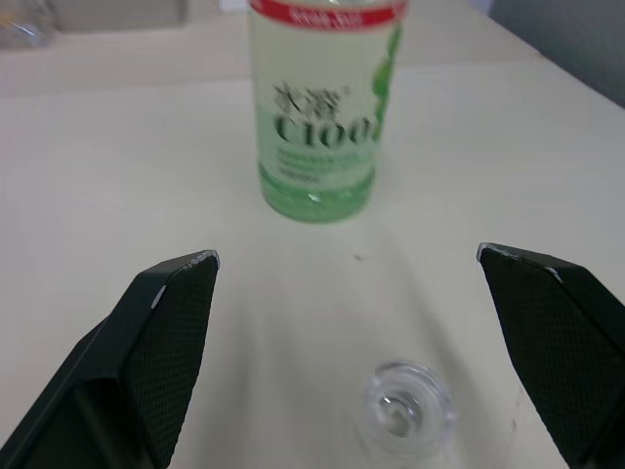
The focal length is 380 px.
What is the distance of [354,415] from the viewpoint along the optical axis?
0.132 metres

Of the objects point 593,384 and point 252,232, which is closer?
point 593,384

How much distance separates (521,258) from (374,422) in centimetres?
8.0

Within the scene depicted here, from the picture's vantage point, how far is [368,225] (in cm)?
19.8

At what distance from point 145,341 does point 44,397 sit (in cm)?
1.5

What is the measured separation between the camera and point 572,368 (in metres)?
0.068

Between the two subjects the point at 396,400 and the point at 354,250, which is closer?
the point at 396,400

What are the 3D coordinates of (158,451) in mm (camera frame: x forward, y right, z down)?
(64, -26, 37)

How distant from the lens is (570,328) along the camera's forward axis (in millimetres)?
68

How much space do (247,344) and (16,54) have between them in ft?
1.029

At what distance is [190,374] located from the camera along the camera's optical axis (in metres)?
0.079

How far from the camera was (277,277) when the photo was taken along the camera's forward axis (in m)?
0.173

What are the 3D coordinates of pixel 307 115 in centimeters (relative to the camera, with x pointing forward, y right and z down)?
(15.6, -0.2, -4.7)

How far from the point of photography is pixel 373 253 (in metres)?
0.186

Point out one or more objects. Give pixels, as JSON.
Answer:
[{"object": "small clear stopper", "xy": [408, 409]}]

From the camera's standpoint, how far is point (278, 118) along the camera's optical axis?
0.159 metres

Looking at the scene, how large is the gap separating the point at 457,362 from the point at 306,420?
0.204 ft

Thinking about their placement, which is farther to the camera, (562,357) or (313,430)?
(313,430)
